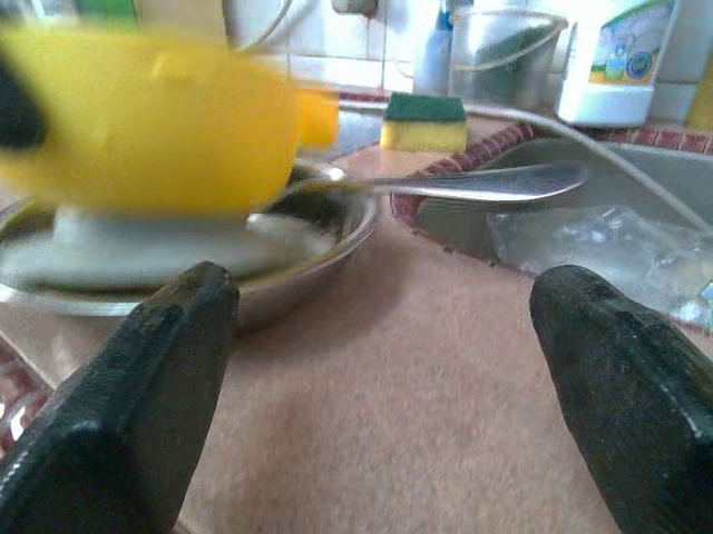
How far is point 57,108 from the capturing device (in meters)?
0.115

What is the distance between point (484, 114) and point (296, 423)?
1.405ft

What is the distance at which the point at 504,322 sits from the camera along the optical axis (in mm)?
158

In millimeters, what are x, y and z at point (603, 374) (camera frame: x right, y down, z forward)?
(40, 18, 72)

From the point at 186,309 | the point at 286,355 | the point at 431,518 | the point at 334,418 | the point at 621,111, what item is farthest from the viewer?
the point at 621,111

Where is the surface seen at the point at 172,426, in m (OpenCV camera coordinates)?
(-0.027, 0.024, 0.066)

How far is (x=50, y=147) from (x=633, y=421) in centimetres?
14.5

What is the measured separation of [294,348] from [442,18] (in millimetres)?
487

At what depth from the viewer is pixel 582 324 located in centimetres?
7.8

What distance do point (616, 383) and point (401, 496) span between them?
0.057 meters

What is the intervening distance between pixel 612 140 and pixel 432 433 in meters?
0.421

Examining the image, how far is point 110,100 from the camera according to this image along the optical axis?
0.383 ft

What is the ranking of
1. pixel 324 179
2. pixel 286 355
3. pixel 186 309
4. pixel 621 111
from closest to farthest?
pixel 186 309
pixel 286 355
pixel 324 179
pixel 621 111

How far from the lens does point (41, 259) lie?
135mm

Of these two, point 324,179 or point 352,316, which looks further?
point 324,179

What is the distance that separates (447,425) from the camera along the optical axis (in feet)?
0.391

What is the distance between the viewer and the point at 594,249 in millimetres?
394

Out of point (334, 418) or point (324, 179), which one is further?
point (324, 179)

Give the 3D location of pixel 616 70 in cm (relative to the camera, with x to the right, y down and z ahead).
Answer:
(23.7, -17.6, 40.4)

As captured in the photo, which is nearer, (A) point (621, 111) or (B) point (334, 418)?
(B) point (334, 418)

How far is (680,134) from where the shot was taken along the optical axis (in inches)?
16.28

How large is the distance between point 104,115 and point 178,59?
0.081ft

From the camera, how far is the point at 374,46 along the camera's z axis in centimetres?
64.3
